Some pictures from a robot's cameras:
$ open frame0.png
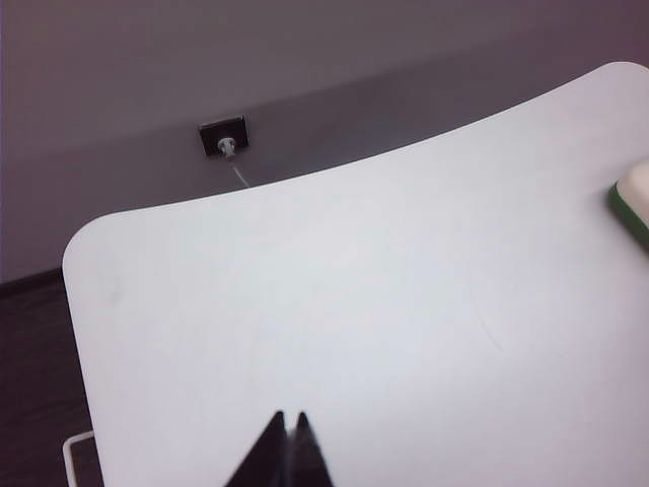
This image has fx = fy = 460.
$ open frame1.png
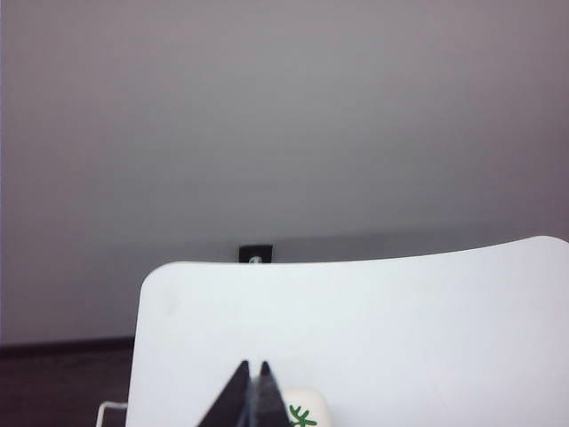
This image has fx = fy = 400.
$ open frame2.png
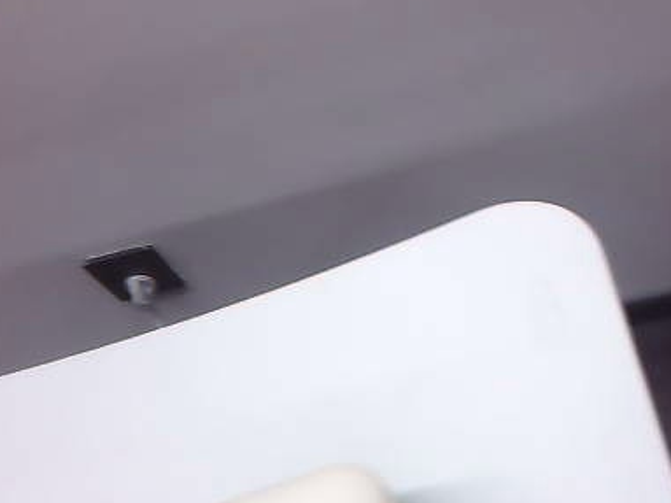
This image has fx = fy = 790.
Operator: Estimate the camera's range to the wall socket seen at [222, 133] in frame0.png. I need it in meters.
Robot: 0.900 metres
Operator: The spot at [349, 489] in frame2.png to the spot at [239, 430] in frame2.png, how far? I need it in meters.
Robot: 0.124 metres
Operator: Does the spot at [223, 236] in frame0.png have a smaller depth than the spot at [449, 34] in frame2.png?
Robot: Yes
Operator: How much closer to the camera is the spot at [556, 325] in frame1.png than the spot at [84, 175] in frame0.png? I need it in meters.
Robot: 0.303 metres
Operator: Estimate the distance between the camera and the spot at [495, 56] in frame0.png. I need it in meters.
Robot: 0.993 metres
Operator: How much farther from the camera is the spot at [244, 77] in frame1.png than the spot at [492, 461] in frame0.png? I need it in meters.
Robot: 0.394 metres
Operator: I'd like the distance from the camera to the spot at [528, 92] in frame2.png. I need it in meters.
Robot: 0.786 metres
